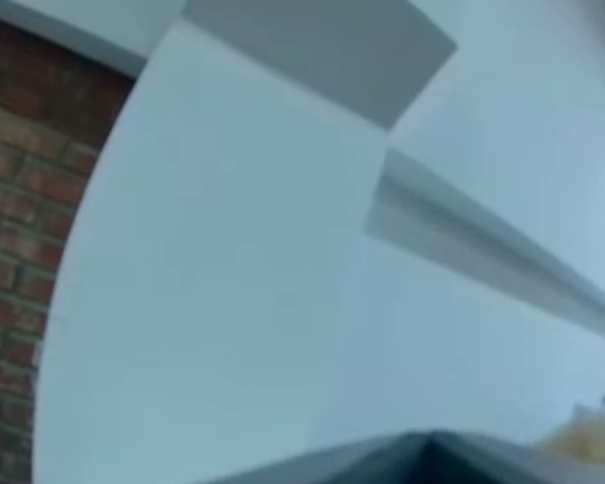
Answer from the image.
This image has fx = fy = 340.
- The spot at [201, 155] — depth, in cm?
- Its depth is about 49.6 cm.
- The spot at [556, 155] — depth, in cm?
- Its depth is about 87.4 cm.
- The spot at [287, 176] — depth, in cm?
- Its depth is about 53.7 cm.
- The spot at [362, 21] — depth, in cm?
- Its depth is about 47.6 cm.
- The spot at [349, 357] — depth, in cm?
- Its depth is about 74.8 cm.
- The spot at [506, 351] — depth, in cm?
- Its depth is about 95.2 cm.
